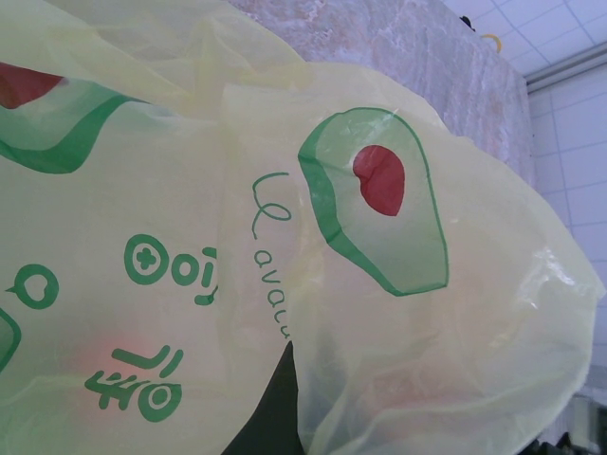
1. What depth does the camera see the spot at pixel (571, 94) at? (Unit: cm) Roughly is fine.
70 cm
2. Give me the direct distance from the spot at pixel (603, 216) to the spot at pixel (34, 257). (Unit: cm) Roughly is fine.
79 cm
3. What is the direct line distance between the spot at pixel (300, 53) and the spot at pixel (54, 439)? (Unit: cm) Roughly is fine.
32 cm
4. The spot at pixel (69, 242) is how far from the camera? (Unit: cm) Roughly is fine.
20 cm
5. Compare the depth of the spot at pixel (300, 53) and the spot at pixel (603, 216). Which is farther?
the spot at pixel (603, 216)
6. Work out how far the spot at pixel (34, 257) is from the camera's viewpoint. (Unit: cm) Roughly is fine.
19 cm
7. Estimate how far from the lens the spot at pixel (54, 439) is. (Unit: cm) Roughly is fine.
18 cm
